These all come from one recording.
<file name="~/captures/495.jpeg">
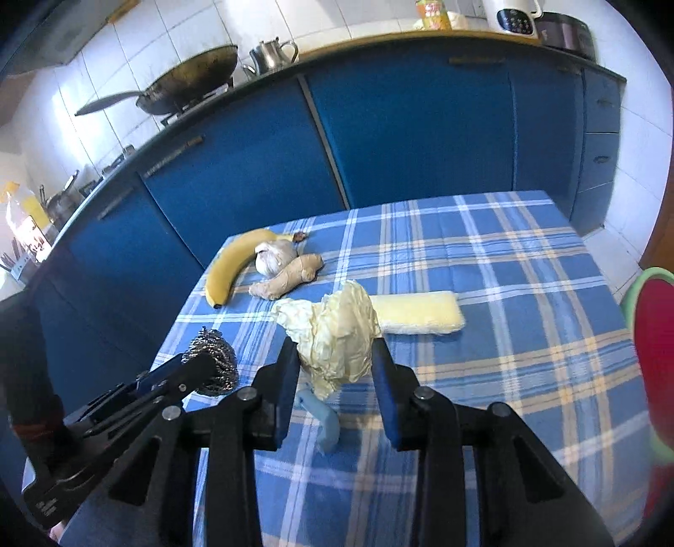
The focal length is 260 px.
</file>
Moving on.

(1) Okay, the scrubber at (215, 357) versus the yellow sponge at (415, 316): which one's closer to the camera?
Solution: the scrubber
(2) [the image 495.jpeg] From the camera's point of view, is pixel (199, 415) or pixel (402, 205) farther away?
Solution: pixel (402, 205)
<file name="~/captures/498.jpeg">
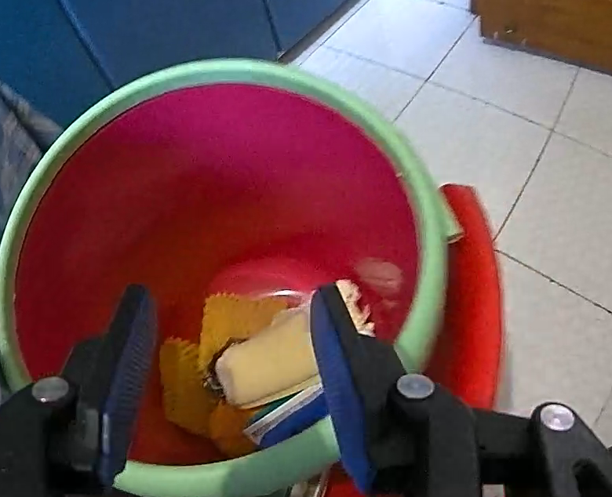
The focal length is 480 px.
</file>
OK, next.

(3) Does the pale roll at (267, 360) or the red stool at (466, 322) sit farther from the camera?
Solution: the pale roll
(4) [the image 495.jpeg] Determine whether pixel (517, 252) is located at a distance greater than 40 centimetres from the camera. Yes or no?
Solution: no
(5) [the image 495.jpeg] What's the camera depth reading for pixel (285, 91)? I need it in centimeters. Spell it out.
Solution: thirty-six centimetres
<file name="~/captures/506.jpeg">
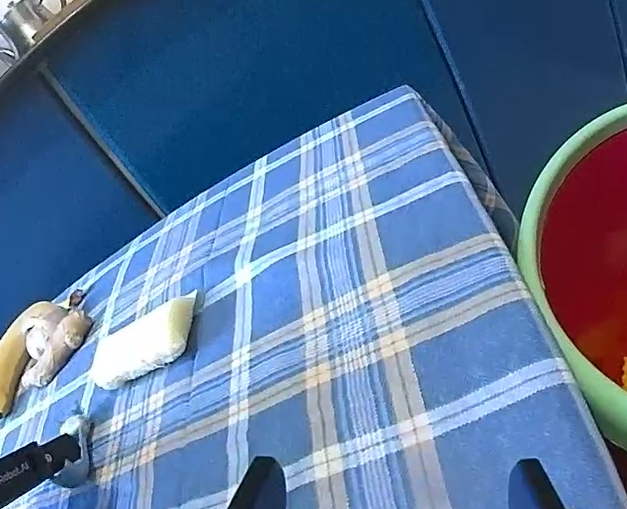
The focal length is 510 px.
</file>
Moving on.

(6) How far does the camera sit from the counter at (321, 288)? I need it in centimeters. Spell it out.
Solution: twenty-eight centimetres
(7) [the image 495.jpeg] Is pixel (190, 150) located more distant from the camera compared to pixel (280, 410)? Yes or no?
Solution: yes
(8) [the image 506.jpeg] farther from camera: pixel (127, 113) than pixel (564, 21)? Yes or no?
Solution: no
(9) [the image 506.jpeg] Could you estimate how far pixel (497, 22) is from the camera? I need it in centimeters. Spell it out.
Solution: seventy-one centimetres
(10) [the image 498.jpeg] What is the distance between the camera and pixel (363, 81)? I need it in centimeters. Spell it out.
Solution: one hundred two centimetres
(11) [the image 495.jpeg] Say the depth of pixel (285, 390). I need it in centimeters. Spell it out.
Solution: eight centimetres
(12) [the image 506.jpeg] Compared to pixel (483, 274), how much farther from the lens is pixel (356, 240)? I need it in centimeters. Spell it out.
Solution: seven centimetres
